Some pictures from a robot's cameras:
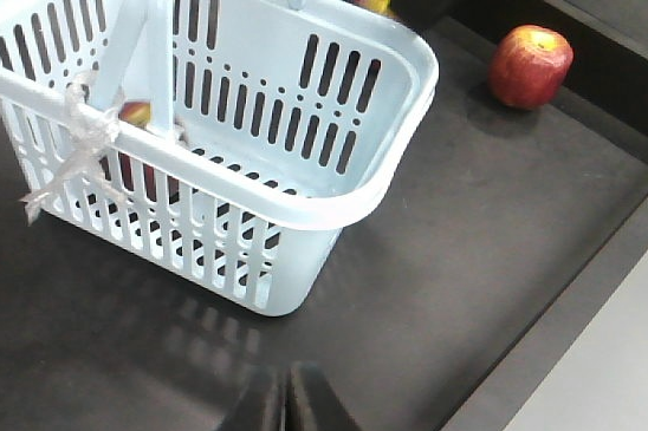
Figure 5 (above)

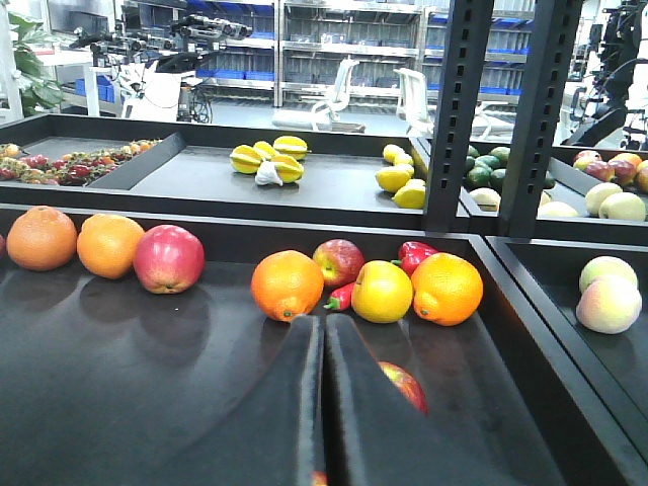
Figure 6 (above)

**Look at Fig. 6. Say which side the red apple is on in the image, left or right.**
Left.

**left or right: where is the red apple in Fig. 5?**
Right.

